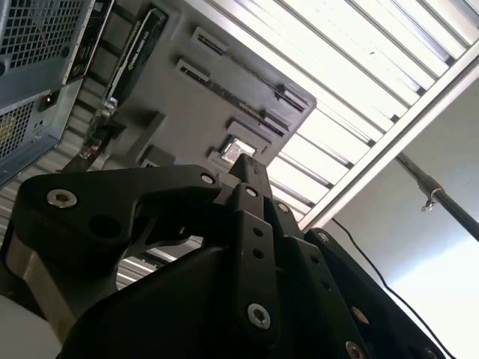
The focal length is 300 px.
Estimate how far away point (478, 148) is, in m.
0.678
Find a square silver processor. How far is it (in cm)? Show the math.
Pixel: (235, 147)
Opposite edges: (232, 164), (244, 143)
Apparent size = √((244 − 232)² + (164 − 143)²) = 24 px
True size ≈ 3.1 cm
Distance = focal length × true size / apparent size = 300 × 3.1 / 24 = 38.8 cm
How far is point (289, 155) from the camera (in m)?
0.390
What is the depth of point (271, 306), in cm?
6.6
